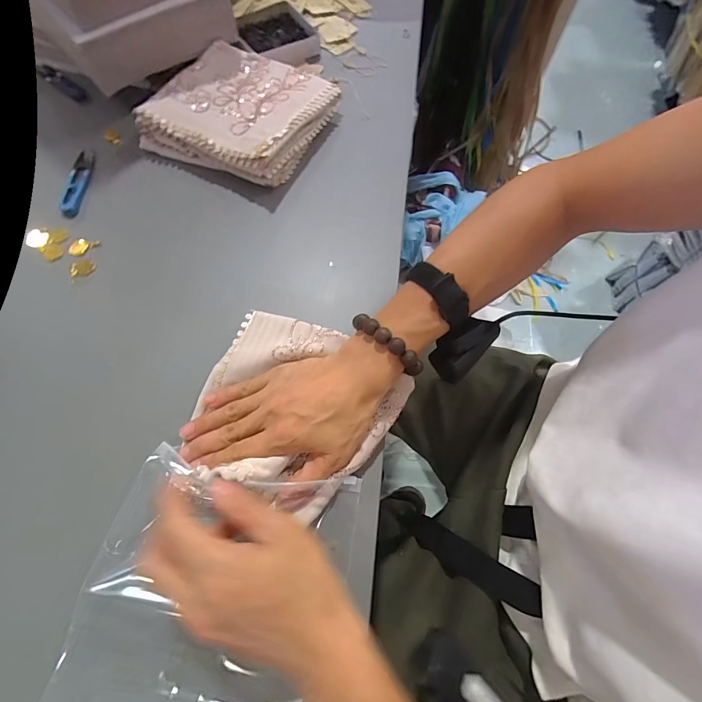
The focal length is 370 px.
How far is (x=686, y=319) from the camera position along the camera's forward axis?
256 mm

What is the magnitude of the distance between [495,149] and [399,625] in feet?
4.126

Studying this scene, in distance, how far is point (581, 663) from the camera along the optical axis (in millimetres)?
306

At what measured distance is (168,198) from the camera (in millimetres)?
469

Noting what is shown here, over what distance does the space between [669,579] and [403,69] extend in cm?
66.9

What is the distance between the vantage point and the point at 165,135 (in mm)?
449

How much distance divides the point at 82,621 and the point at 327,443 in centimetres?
22.9

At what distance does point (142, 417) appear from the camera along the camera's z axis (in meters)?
0.431

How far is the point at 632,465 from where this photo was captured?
267 mm

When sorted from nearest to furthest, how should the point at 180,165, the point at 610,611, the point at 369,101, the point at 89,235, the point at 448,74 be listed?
the point at 610,611 < the point at 89,235 < the point at 180,165 < the point at 369,101 < the point at 448,74

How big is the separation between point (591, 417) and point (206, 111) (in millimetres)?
538

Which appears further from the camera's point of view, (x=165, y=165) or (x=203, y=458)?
(x=165, y=165)

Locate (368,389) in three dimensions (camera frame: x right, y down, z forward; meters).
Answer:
(0.015, 0.032, 0.310)

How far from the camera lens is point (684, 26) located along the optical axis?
4.488 feet

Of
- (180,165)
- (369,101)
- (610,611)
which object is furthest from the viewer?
(369,101)

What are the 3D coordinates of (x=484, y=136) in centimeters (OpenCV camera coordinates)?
(39.5, -63.3, 109.2)

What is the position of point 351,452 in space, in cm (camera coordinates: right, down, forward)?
(0.0, 8.7, 31.7)

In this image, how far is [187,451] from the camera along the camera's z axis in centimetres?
32.3

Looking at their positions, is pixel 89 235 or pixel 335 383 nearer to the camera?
pixel 335 383

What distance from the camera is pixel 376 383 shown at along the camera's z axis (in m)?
0.310

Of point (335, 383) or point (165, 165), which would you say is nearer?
point (335, 383)

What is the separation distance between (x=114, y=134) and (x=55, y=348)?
29.3cm

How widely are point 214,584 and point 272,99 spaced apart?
0.504m
